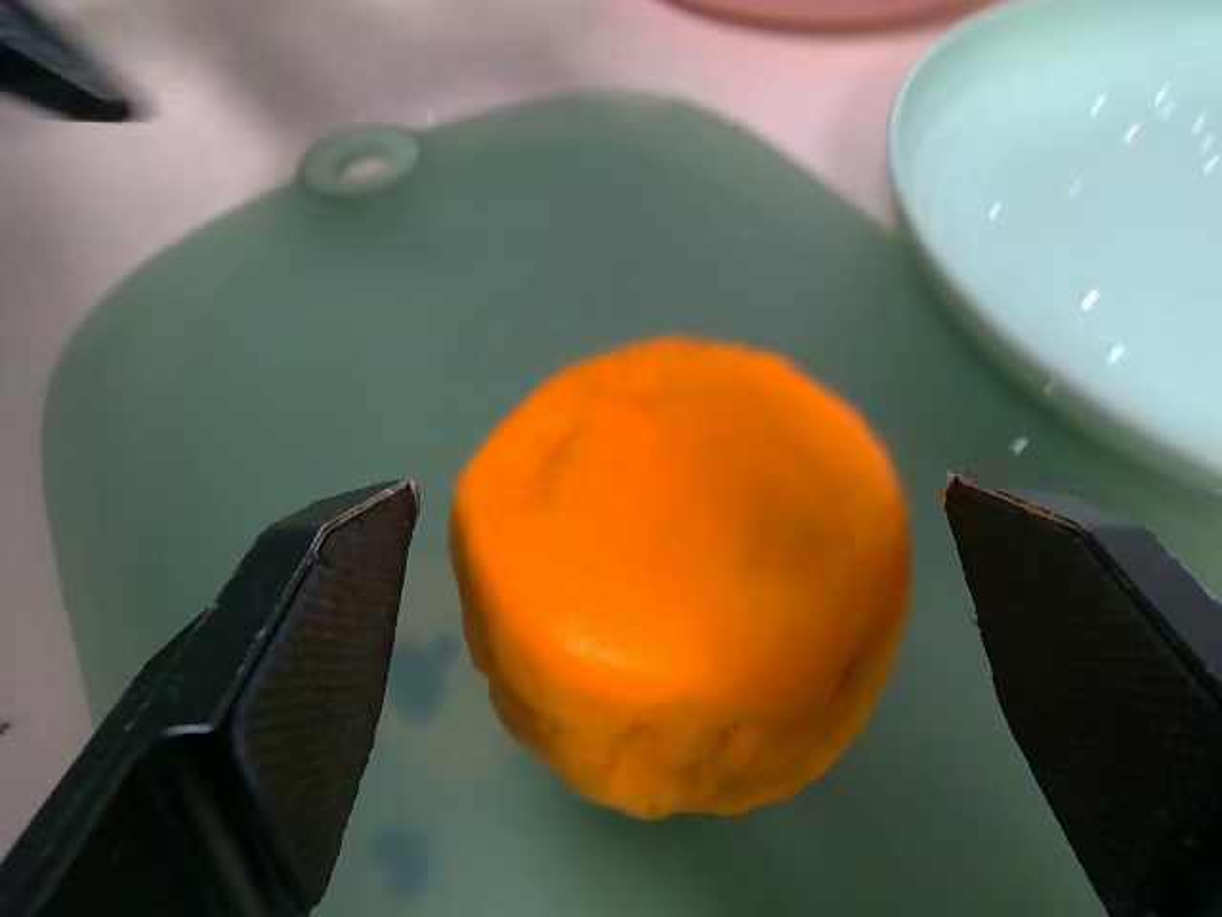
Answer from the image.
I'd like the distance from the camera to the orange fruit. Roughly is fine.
The orange fruit has a depth from the camera of 8 cm.
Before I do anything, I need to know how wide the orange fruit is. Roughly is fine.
The real width of the orange fruit is roughly 5 cm.
